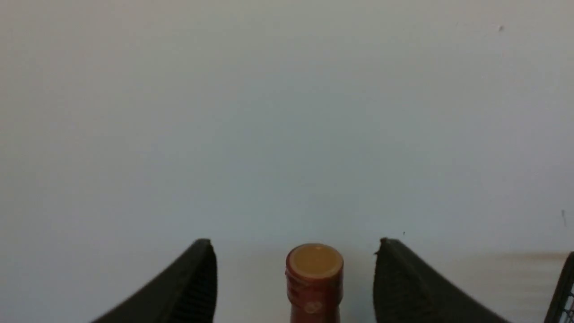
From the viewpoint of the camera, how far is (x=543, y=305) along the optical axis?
1.019ft

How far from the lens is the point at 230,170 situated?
0.950 ft

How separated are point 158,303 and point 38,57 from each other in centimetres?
25.5

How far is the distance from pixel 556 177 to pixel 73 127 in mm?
330

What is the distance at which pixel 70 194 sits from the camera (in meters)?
0.313

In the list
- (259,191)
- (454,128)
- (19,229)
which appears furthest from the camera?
(19,229)

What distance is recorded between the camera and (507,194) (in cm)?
27.6

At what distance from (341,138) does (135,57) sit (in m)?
0.143

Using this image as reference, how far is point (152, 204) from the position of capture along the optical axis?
310 mm

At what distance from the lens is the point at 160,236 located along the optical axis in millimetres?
323

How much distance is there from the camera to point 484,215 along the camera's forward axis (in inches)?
11.17

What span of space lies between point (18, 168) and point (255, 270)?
19.6 centimetres

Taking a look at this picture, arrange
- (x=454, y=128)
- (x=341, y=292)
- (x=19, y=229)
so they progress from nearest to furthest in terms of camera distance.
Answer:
(x=341, y=292), (x=454, y=128), (x=19, y=229)

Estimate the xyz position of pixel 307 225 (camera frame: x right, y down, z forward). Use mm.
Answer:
(14, 44, 303)

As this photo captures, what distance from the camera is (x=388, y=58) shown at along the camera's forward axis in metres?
0.247

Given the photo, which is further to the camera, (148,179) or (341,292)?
(148,179)

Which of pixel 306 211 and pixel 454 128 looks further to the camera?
pixel 306 211

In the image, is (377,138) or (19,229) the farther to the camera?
(19,229)

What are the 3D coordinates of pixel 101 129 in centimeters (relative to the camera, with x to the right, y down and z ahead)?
(-13.2, -2.6, 28.6)

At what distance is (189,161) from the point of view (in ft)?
0.952

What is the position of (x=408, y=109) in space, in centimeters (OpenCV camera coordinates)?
(7.6, -3.7, 25.8)

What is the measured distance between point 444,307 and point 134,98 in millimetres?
247

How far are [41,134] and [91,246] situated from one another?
9.9cm
